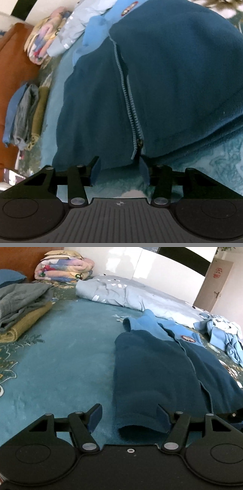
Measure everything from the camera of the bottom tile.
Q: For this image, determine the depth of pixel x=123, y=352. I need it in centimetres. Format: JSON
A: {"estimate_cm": 29.1}
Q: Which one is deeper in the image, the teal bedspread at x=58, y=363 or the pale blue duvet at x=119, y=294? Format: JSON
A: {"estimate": "pale blue duvet"}
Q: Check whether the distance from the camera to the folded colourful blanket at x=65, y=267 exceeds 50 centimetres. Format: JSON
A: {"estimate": true}
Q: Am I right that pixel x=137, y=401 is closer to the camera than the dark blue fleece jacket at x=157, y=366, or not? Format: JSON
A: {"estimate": true}
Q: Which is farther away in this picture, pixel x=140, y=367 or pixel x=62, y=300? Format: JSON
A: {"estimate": "pixel x=62, y=300"}
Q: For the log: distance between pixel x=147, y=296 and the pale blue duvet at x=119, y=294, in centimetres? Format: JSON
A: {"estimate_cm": 18.2}
